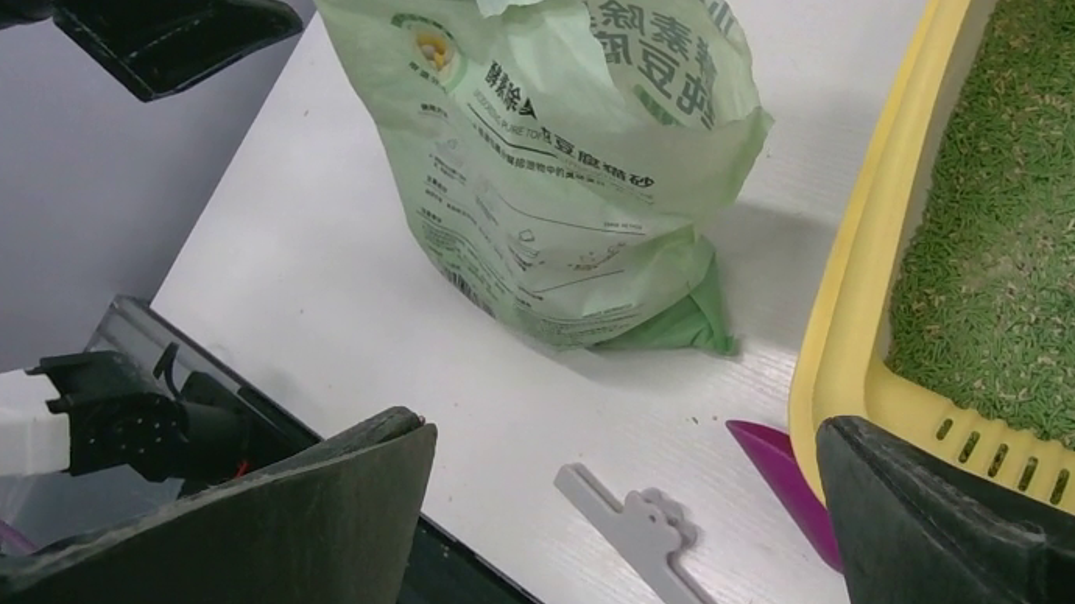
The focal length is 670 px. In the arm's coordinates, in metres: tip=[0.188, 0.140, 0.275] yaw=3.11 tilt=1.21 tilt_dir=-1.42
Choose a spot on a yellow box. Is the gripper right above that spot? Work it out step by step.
Yellow box: at (846, 385)
Going straight down, the gripper lands at: (821, 494)
Offset right in the image ≈ 0.029 m
Offset up in the image ≈ 0.042 m
Image right, in the arm's axes = (cos(yaw), sin(yaw)) = (cos(3.11), sin(3.11)) = (-1.000, 0.032)
Image up, in the arm's axes = (-sin(yaw), cos(yaw)) = (-0.032, -1.000)
Move = offset right × image right + offset up × image up = 0.029 × (-1.000, 0.032) + 0.042 × (-0.032, -1.000) = (-0.030, -0.041) m
Target = tip + move = (0.188, 0.140) + (-0.030, -0.041) = (0.158, 0.099) m
Length of the move = √((-0.030)² + (-0.041)²) = 0.051 m
Lined up (within 0.02 m)? 0.051 ≥ 0.02, so no
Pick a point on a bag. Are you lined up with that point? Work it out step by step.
Bag: at (553, 81)
Going straight down, the gripper lands at: (821, 494)
Offset right in the image ≈ -0.066 m
Offset up in the image ≈ 0.158 m
Image right, in the arm's axes = (cos(yaw), sin(yaw)) = (cos(3.11), sin(3.11)) = (-1.000, 0.032)
Image up, in the arm's axes = (-sin(yaw), cos(yaw)) = (-0.032, -1.000)
Move = offset right × image right + offset up × image up = -0.066 × (-1.000, 0.032) + 0.158 × (-0.032, -1.000) = (0.061, -0.160) m
Target = tip + move = (0.188, 0.140) + (0.061, -0.160) = (0.249, -0.020) m
Length of the move = √(0.061² + (-0.160)²) = 0.171 m
Lined up (within 0.02 m)? 0.171 ≥ 0.02, so no
